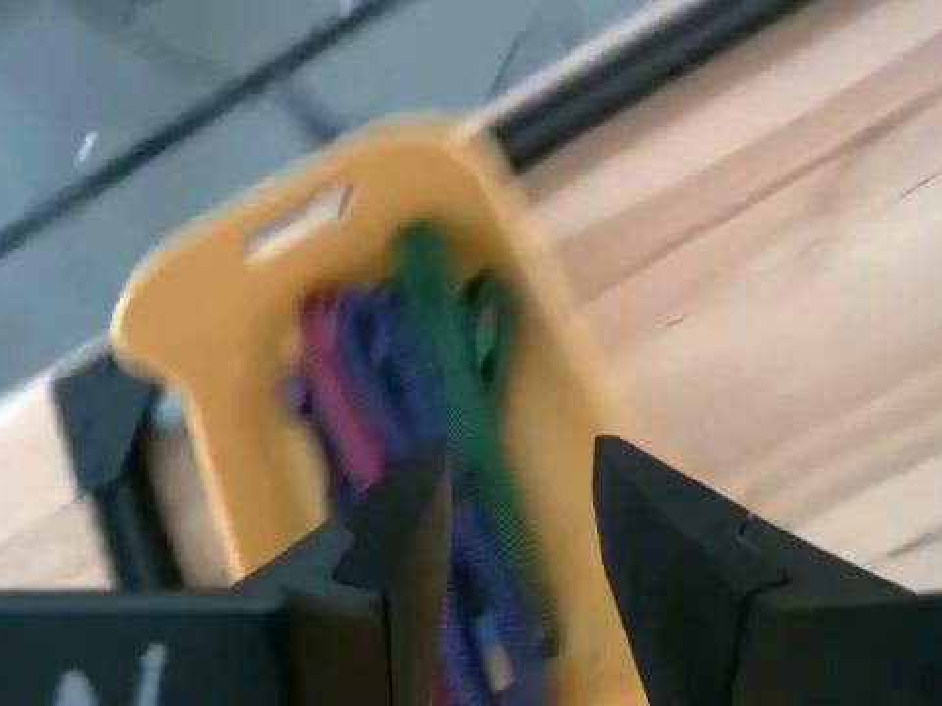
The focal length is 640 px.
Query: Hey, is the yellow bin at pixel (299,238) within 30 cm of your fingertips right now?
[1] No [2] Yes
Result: 2
